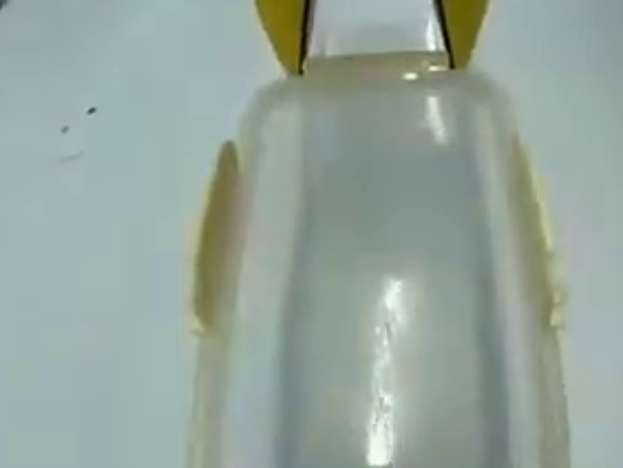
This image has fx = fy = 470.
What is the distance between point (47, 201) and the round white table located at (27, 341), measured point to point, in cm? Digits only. 13
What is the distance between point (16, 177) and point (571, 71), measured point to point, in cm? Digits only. 51
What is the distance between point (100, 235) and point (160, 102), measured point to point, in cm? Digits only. 14
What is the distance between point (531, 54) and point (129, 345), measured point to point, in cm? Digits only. 36
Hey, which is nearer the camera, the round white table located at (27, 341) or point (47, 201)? round white table located at (27, 341)
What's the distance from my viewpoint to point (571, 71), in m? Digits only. 0.31
